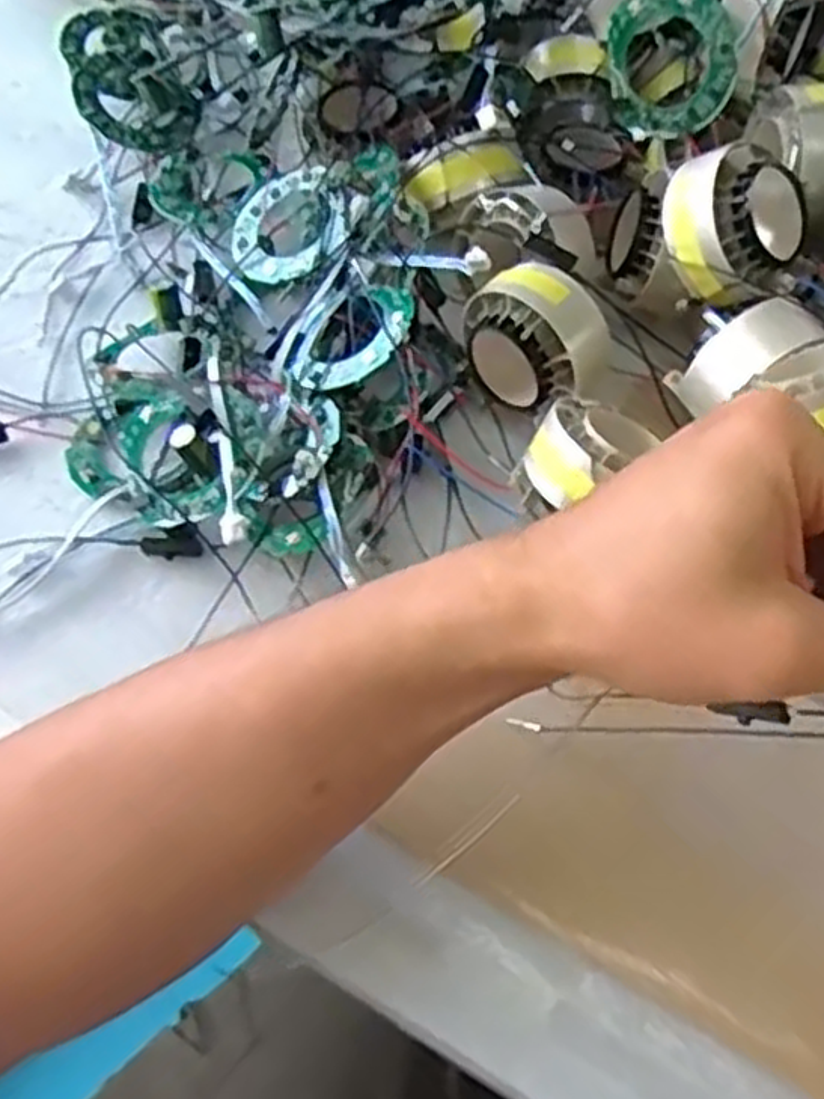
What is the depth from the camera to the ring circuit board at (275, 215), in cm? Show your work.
Edge pixels: (287, 172), (286, 284)
Actual size across the view ≈ 5.4 cm
Size in pixels = √((287 - 286)² + (284 - 172)²) = 112 px
Focal length ≈ 1020 px
Depth = focal length · actual size / size in pixels = 1020 · 5.4 / 112 = 49.2 cm
